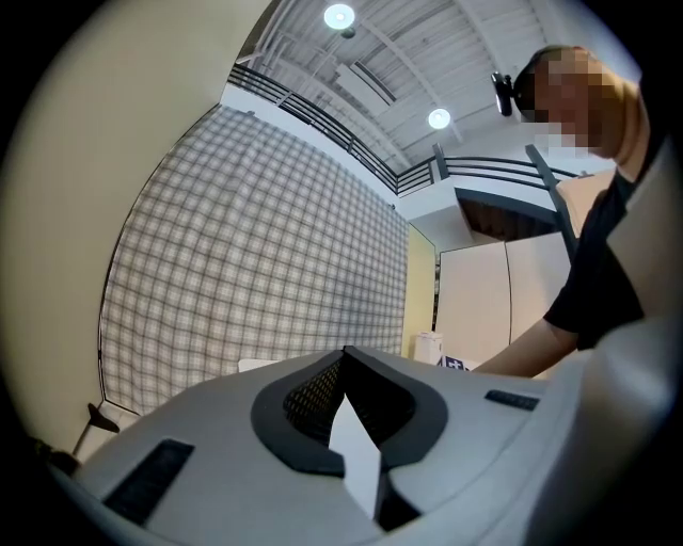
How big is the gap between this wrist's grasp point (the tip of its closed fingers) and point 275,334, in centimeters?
73.2

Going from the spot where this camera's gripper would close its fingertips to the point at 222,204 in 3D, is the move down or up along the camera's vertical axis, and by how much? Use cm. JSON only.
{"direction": "up", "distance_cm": 37.4}

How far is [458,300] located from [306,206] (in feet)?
6.952

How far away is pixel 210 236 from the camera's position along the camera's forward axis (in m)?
0.588

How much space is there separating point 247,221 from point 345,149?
102.87 inches

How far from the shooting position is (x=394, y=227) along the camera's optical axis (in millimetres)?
1492

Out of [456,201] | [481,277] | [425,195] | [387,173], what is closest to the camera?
[481,277]

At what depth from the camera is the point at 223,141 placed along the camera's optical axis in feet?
2.055

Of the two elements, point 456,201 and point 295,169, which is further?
point 456,201

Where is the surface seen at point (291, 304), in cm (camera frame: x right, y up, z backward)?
(-26.2, -16.7, -78.3)

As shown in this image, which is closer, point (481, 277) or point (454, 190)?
point (481, 277)

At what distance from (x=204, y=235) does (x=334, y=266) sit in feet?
2.309

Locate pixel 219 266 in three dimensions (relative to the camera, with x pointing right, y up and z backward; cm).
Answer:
(-54.0, 2.3, -59.7)

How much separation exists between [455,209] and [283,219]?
2.804 meters

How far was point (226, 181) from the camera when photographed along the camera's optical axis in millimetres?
641

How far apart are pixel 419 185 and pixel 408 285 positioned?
2.779 metres

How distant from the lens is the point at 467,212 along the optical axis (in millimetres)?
2642

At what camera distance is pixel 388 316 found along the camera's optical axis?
128.8 cm

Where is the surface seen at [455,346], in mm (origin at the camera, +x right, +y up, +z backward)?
(1392, -937, -1676)

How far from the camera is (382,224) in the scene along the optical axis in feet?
4.496

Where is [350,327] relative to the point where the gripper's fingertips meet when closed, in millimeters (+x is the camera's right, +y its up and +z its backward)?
(36, -314, -901)

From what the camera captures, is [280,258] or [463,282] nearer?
[280,258]

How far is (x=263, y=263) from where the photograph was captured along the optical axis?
2.364 feet

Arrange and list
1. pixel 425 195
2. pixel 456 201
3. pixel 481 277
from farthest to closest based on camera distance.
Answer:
pixel 425 195
pixel 456 201
pixel 481 277

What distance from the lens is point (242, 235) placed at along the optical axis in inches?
26.55

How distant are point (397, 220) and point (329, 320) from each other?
1214mm

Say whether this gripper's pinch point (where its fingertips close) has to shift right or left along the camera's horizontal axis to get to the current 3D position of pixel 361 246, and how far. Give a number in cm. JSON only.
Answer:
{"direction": "right", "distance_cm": 11.8}
